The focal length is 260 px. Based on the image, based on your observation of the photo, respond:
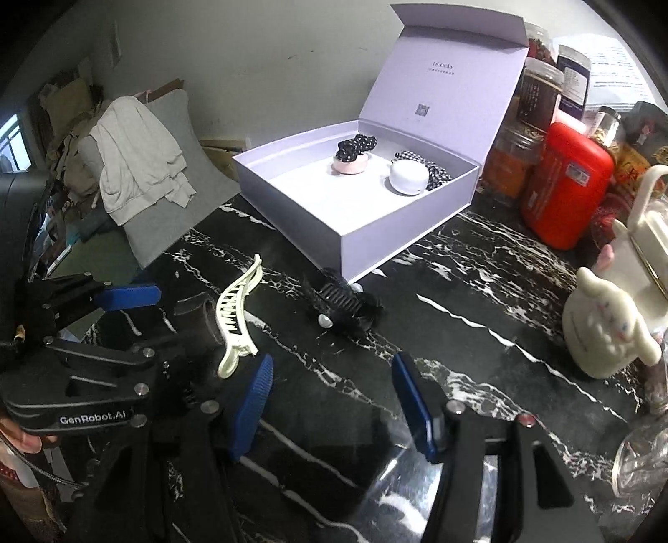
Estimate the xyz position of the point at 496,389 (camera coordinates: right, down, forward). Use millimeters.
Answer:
(125, 76, 156)

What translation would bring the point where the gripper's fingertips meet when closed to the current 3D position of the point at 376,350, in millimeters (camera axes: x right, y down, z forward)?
(32, 9, 56)

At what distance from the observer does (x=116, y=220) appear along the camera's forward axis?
571 mm

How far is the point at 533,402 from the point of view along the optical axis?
0.142m

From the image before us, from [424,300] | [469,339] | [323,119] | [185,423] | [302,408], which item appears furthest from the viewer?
[323,119]

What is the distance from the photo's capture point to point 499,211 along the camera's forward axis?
29.0cm

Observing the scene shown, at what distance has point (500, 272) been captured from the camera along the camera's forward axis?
0.224 m

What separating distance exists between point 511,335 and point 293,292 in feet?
0.647

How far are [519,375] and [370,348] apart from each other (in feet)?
0.419

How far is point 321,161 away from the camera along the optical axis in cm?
37.2

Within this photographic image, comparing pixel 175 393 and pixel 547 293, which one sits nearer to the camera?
pixel 175 393

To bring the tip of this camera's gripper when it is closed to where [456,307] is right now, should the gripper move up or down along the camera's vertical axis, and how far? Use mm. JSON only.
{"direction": "up", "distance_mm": 21}

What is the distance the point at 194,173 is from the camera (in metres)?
0.764

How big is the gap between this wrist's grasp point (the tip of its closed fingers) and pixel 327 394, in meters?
0.052

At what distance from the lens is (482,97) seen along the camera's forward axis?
22.0 centimetres

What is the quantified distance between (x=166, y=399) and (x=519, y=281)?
346mm

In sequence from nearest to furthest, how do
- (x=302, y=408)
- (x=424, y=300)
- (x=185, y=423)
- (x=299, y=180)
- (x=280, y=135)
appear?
1. (x=185, y=423)
2. (x=302, y=408)
3. (x=424, y=300)
4. (x=299, y=180)
5. (x=280, y=135)

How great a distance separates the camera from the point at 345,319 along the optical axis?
0.177 m

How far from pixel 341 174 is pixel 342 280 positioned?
0.215 meters

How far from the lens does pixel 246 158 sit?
0.297 meters

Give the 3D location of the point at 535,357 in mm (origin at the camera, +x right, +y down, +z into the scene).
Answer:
(176, 59, 165)

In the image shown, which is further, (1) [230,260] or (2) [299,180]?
(2) [299,180]

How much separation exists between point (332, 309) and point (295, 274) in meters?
0.069

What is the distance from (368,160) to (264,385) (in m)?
0.370

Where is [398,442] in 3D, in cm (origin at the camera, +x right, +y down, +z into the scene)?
(4.4, 10.0, 14.2)

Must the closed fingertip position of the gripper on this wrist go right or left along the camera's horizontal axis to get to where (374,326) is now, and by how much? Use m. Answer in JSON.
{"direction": "right", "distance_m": 0.030}
